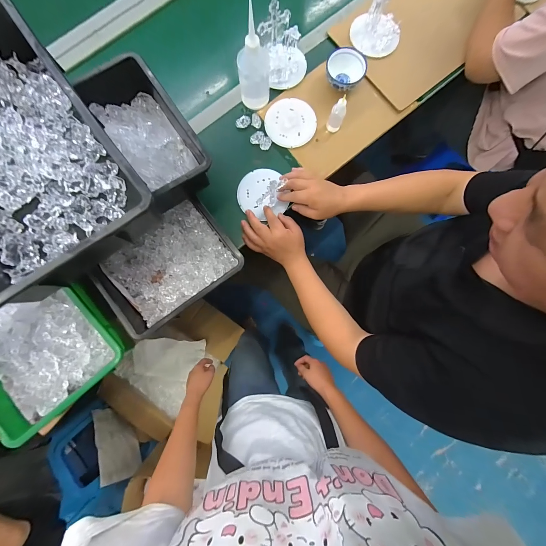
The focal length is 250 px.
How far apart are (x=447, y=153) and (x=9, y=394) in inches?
64.87

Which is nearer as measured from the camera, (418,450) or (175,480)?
(175,480)

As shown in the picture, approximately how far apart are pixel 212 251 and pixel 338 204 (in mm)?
306

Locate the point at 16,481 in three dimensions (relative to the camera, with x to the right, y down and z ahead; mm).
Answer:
(-740, 602, 733)

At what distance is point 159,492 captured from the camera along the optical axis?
369mm

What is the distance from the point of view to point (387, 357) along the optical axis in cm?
44.1

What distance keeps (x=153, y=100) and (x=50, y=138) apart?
9.04 inches

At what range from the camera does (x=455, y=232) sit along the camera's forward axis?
0.509m

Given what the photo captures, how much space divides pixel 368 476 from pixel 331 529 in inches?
3.09

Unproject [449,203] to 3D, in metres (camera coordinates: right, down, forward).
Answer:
(0.407, -0.161, 0.587)

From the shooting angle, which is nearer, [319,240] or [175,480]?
[175,480]

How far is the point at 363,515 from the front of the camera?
240mm

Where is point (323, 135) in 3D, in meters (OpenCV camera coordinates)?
(0.133, -0.364, 0.671)

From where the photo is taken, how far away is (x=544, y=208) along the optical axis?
0.666ft

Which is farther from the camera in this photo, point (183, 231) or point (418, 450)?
point (418, 450)

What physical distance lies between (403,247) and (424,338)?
231 mm

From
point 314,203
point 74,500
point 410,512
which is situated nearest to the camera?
point 410,512

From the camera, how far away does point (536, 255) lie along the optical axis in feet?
0.746

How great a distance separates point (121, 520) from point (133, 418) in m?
1.007

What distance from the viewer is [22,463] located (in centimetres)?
74.8

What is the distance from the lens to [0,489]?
70.8 cm

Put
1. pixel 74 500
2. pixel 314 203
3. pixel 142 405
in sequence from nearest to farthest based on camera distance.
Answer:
pixel 314 203 → pixel 74 500 → pixel 142 405

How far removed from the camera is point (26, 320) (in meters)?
0.528
